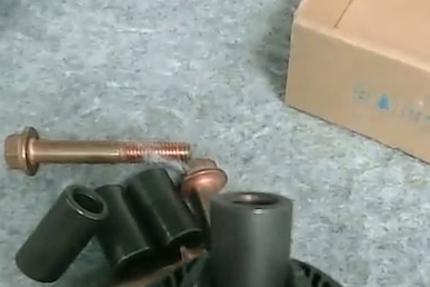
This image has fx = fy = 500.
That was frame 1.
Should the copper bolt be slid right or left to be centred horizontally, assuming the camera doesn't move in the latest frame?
right
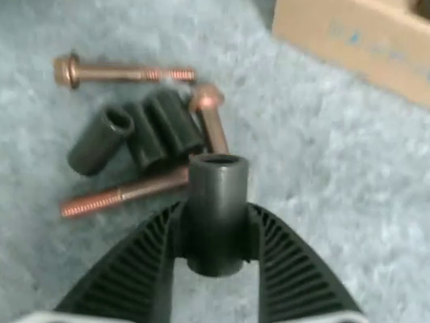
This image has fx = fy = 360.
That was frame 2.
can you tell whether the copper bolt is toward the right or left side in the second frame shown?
left
